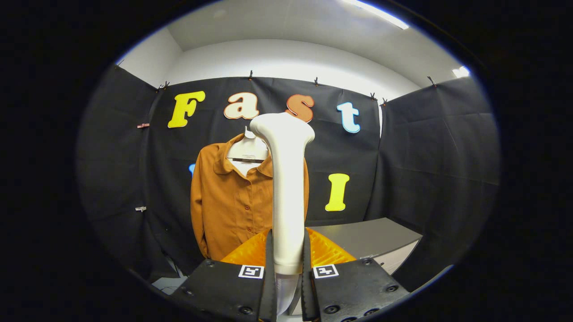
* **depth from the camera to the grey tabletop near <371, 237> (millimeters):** 479
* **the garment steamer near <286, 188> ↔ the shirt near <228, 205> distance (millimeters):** 412
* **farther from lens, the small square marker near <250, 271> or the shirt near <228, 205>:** shirt
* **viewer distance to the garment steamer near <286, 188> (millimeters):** 128
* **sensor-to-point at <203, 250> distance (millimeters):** 440
